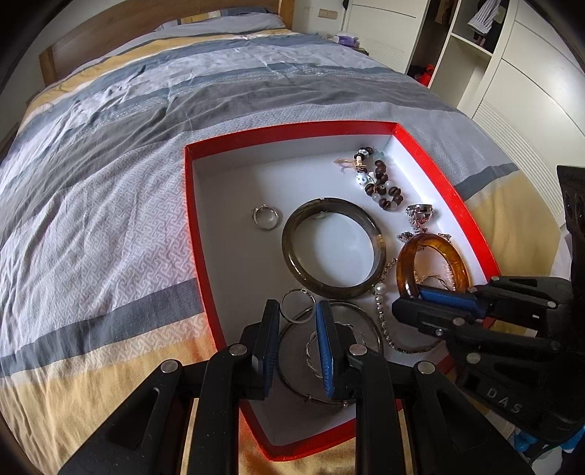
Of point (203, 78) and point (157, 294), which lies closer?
point (157, 294)

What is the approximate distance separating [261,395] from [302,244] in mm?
109

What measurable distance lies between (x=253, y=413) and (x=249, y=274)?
0.086m

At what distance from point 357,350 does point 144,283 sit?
14.0cm

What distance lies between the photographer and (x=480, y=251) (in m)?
0.146

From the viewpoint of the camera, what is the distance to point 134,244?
0.144 metres

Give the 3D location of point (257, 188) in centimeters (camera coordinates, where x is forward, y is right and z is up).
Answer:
(17.6, -3.2, 4.9)

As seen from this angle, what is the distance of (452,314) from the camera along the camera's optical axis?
100 millimetres

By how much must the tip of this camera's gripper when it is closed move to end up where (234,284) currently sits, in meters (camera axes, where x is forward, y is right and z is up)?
(0.008, -0.040, 0.012)

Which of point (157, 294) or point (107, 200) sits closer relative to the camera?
point (157, 294)

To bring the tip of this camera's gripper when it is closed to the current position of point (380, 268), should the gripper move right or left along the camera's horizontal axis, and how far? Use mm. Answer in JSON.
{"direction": "right", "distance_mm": 58}

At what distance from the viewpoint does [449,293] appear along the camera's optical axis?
11.7 centimetres

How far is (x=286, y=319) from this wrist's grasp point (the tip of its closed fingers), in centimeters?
1.1

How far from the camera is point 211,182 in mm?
172

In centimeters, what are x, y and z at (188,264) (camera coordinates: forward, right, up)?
(14.1, -7.4, -1.0)

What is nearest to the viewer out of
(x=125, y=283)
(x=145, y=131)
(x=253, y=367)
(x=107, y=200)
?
(x=253, y=367)

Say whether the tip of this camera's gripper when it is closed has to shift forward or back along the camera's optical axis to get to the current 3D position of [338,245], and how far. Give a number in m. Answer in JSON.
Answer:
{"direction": "forward", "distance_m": 0.032}

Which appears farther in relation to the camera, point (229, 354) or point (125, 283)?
point (125, 283)

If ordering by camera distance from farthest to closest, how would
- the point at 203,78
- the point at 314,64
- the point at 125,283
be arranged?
the point at 314,64 > the point at 203,78 > the point at 125,283

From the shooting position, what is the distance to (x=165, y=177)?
0.179 meters

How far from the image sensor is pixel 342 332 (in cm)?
9.3

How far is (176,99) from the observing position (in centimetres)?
26.8

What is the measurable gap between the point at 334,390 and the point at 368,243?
0.398 ft

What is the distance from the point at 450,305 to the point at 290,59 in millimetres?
619

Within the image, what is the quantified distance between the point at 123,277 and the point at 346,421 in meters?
0.180

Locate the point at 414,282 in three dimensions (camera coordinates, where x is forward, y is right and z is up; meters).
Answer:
(0.135, 0.078, -0.023)

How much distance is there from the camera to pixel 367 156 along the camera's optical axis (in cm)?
20.4
